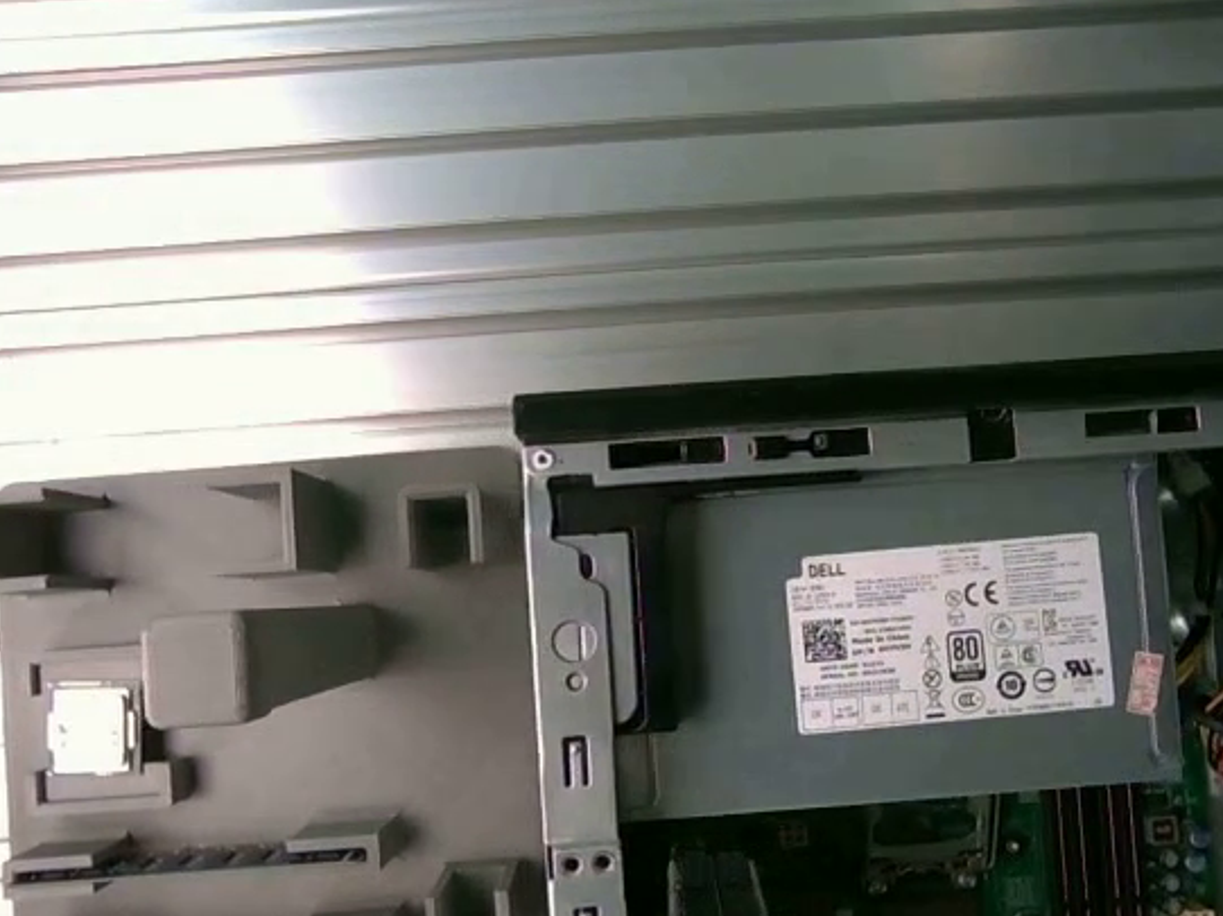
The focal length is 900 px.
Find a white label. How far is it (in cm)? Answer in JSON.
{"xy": [959, 632], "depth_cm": 21.6}
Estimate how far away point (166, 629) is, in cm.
22.8
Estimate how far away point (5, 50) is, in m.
0.382
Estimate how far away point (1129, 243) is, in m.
0.383
